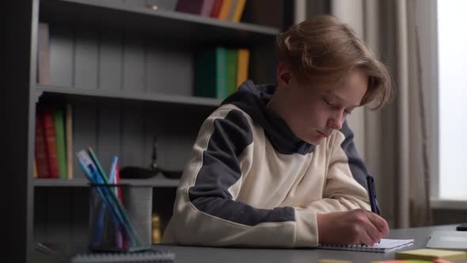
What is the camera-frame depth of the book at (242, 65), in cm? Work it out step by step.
Edge pixels: (241, 48), (238, 86)
Actual size parallel to the image plane ~ 17.3 cm
Apparent size = sqrt((241 - 238)**2 + (86 - 48)**2) = 38 px
Focal length ~ 580 px
Depth = focal length * actual size / apparent size = 580 * 17.3 / 38 = 264.1 cm
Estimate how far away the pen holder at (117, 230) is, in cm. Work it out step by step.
Edge pixels: (119, 185), (119, 251)
Actual size parallel to the image plane ~ 8.0 cm
Apparent size = 251 - 185 = 66 px
Depth = focal length * actual size / apparent size = 580 * 8.0 / 66 = 70.3 cm
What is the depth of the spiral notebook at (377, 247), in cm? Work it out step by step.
Edge pixels: (318, 245), (411, 245)
Actual size parallel to the image plane ~ 15.5 cm
Apparent size = 411 - 318 = 93 px
Depth = focal length * actual size / apparent size = 580 * 15.5 / 93 = 96.7 cm
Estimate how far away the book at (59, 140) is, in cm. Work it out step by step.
Edge pixels: (58, 110), (64, 178)
Actual size parallel to the image plane ~ 26.3 cm
Apparent size = sqrt((64 - 58)**2 + (178 - 110)**2) = 68 px
Depth = focal length * actual size / apparent size = 580 * 26.3 / 68 = 224.3 cm
